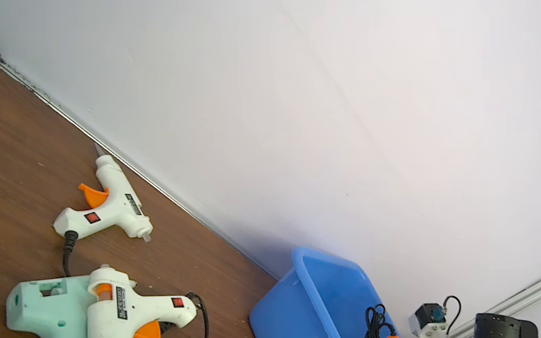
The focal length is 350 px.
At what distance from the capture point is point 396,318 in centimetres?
76.3

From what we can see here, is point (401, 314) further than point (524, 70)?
Yes

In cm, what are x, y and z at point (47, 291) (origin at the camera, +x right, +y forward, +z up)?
(-18.6, 30.4, -9.9)

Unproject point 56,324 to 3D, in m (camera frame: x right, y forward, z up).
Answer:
(-0.165, 0.276, -0.115)

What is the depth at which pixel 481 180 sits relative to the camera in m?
0.597

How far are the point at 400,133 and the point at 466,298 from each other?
461 mm

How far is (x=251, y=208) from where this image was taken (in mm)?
604

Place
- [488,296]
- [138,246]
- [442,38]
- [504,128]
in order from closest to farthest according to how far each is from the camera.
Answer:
[138,246]
[442,38]
[504,128]
[488,296]

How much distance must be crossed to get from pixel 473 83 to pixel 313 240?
0.359 metres

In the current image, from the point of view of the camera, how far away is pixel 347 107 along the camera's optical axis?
529mm

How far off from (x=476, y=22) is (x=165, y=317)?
20.65 inches

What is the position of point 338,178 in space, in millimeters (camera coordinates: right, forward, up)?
(119, 584, -19)

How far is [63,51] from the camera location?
49.5 centimetres

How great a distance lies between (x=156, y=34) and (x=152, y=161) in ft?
0.560

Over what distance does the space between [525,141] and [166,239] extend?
1.972 ft

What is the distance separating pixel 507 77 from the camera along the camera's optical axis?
51.3 cm

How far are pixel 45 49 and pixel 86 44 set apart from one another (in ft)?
0.165

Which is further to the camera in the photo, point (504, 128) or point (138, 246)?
point (504, 128)

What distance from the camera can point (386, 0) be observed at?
466mm

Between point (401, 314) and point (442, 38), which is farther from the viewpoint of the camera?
point (401, 314)

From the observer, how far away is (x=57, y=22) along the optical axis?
0.482 metres

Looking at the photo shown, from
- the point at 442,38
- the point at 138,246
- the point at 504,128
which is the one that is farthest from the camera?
the point at 504,128

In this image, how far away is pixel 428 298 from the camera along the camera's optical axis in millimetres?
739
